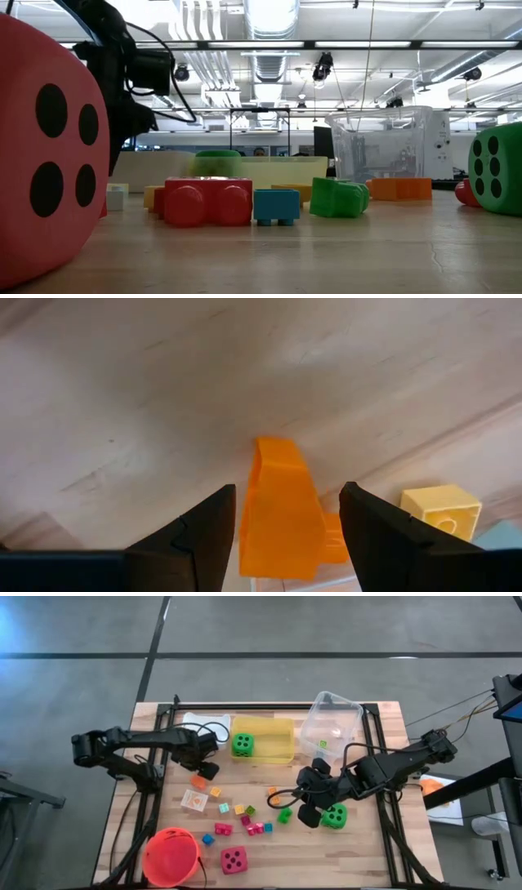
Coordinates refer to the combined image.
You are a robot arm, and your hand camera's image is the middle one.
* **range to the yellow block at (441, 507):** 13.4 centimeters
* **fingertips to the orange wedge at (280, 506):** 0.7 centimeters
* **the yellow block at (441, 507) horizontal offset from tool tip:** right by 8.1 centimeters
